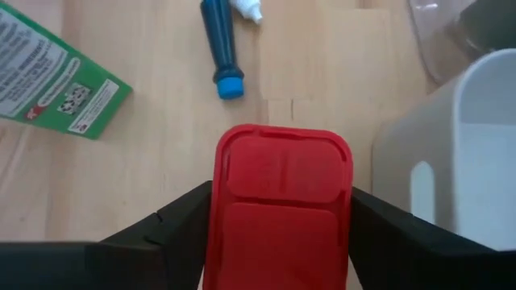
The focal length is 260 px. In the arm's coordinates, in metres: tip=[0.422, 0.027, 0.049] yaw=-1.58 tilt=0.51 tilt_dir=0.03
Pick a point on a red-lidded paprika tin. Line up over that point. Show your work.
Red-lidded paprika tin: at (282, 202)
Where the gripper would land: (281, 190)
Error right in the picture ≈ -0.001 m
Error up in the picture ≈ -0.003 m
Picture right, in the arm's axes = (cos(yaw), sin(yaw)) = (cos(-1.58), sin(-1.58)) = (-0.009, -1.000)
Picture up, in the arm's axes = (-sin(yaw), cos(yaw)) = (1.000, -0.009)
Move = error right * picture right + error up * picture up = -0.001 * (-0.009, -1.000) + (-0.003) * (1.000, -0.009) = (-0.003, 0.001) m
Target = tip + move = (0.422, 0.027) + (-0.003, 0.001) = (0.419, 0.028) m
Length of the move = sqrt((-0.003)^2 + 0.001^2) = 0.003 m
Lined up before moving (within 0.02 m)? 0.003 < 0.02, so yes
